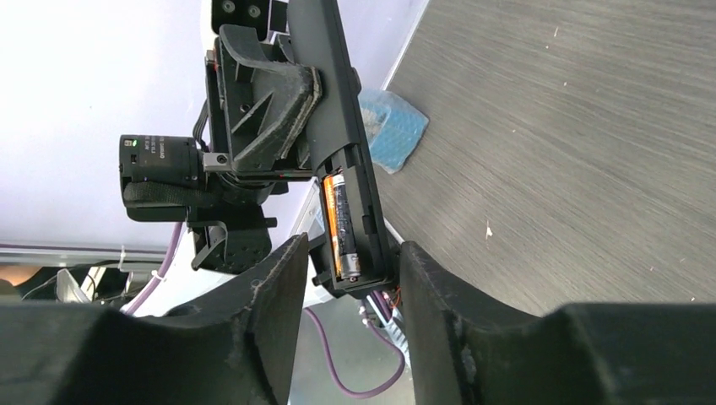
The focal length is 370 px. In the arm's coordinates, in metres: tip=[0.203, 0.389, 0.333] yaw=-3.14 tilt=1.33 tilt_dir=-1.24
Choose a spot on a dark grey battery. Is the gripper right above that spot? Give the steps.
Dark grey battery: at (346, 236)
Going straight down, the gripper lands at: (352, 244)
Gap right in the image ≈ 0.002 m
Gap up in the image ≈ 0.003 m
Image right, in the arm's axes = (cos(yaw), sin(yaw)) = (cos(-3.14), sin(-3.14)) = (-1.000, -0.002)
Image up, in the arm's axes = (-sin(yaw), cos(yaw)) = (0.002, -1.000)
Move = gap right · image right + gap up · image up = 0.002 · (-1.000, -0.002) + 0.003 · (0.002, -1.000) = (-0.002, -0.003) m
New position = tip + move = (0.203, 0.389) + (-0.002, -0.003) = (0.201, 0.386) m
Length of the move = √((-0.002)² + (-0.003)²) = 0.004 m
Lined up (within 0.02 m)? 0.004 < 0.02, so yes
